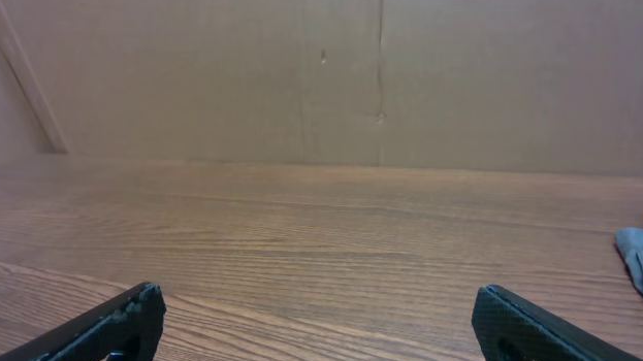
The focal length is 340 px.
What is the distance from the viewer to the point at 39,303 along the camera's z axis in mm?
371

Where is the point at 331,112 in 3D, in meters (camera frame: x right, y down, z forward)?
(0.019, -0.126, 0.625)

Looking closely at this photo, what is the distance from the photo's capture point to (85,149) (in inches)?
33.43

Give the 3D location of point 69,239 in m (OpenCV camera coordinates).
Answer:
(-0.374, 0.088, 0.489)

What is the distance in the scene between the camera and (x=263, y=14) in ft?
1.91

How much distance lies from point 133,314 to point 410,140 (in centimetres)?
57.5

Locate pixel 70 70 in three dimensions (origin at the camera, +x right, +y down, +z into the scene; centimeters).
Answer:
(-57.5, -25.2, 75.2)

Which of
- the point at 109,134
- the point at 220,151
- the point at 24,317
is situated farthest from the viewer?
the point at 109,134

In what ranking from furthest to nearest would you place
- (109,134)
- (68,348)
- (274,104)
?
(109,134)
(274,104)
(68,348)

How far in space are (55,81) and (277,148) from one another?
1.887 feet

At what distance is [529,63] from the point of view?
505mm

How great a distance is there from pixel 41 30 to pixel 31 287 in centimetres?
62.7

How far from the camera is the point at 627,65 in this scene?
1.556ft

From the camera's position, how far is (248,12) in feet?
1.93

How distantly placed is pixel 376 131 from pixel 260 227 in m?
0.28

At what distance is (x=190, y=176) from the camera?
669 mm

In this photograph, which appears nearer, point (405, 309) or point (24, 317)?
point (405, 309)

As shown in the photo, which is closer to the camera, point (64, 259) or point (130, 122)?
point (64, 259)

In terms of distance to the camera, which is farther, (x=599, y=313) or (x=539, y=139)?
(x=539, y=139)

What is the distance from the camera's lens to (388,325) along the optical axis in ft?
1.02

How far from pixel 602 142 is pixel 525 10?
0.24m

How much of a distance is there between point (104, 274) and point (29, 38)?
0.68 m

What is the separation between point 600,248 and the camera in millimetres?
381
